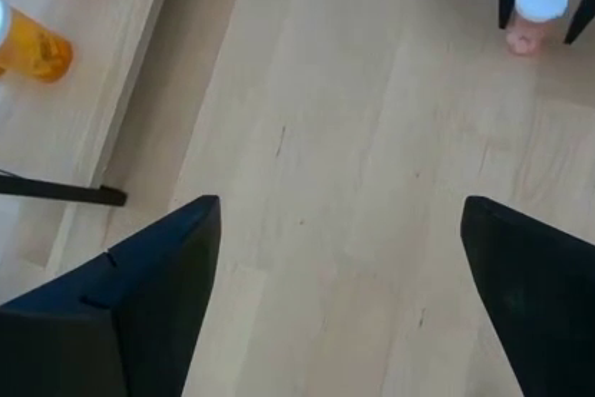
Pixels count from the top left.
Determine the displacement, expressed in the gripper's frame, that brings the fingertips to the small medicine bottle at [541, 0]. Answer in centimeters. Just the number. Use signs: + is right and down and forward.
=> [+12.5, -4.3, +17.3]
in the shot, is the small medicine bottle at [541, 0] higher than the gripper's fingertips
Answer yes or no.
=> yes
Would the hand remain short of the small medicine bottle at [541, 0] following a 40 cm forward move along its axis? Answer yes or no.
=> no
